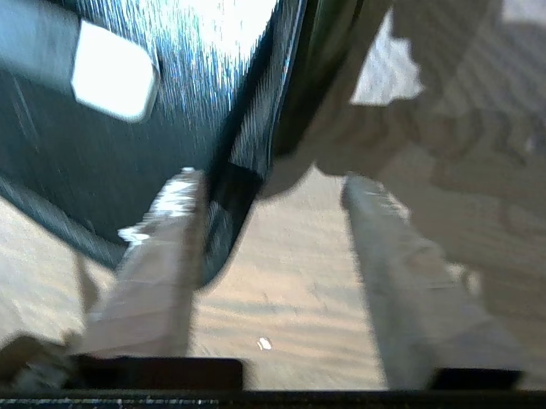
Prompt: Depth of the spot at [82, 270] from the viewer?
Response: 417mm

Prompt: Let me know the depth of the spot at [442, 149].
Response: 280mm

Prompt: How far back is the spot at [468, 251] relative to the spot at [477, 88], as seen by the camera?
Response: 52mm

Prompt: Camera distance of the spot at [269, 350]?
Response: 410mm

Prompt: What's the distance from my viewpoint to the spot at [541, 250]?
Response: 299mm

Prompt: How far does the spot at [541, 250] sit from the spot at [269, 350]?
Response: 271mm

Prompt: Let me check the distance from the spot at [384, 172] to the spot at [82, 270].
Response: 350mm

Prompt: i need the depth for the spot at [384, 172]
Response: 295mm

